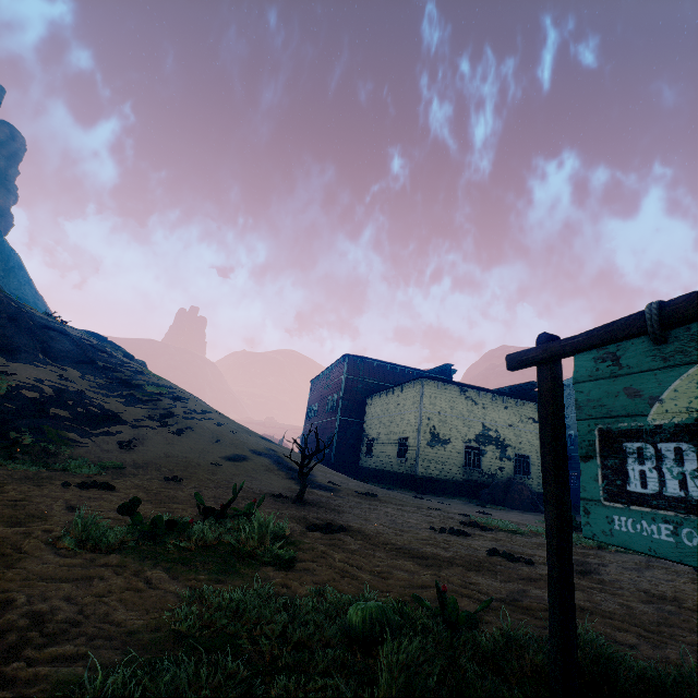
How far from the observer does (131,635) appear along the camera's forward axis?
2105mm

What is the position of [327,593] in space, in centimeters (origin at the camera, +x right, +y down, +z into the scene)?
(-18, 207, 296)

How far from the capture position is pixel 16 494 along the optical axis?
210 inches

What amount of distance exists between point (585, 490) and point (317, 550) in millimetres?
3512

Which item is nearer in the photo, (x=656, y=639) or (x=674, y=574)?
(x=656, y=639)

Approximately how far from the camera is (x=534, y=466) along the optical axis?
24141mm

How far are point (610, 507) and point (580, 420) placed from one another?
51cm

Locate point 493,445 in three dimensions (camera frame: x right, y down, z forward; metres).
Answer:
(9.72, 6.49, 23.48)

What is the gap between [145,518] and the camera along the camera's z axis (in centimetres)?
503

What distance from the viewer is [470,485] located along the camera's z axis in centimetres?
2233

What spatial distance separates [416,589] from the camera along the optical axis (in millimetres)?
3664

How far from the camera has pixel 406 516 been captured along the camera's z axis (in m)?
9.13

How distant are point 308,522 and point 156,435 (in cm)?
1069

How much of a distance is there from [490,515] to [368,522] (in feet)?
25.2

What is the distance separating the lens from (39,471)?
7906mm

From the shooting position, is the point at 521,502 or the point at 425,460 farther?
the point at 425,460

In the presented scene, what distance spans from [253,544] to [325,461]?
2992 cm

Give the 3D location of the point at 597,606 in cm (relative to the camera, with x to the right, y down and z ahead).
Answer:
(273, 284, 385)

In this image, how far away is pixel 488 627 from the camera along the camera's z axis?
290 cm

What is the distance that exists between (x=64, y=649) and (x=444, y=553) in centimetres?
489

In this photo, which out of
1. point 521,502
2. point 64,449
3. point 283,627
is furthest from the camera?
point 521,502

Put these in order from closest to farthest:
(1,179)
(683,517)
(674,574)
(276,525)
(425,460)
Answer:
(683,517) → (276,525) → (674,574) → (425,460) → (1,179)

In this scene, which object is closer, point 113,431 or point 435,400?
point 113,431
